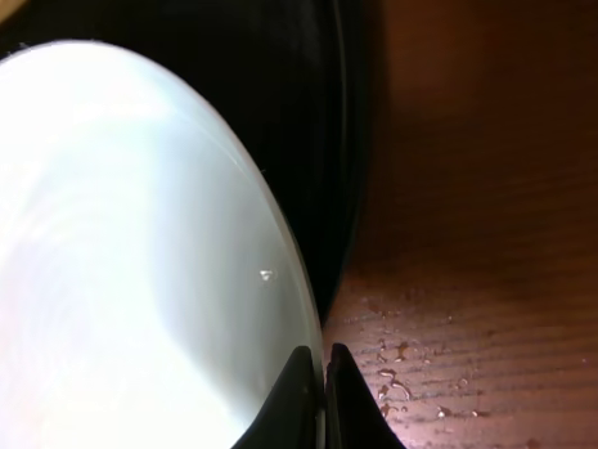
Prompt: Find: distance between gripper tips and the mint-blue plate at x=88, y=257.
Response: 3.2 inches

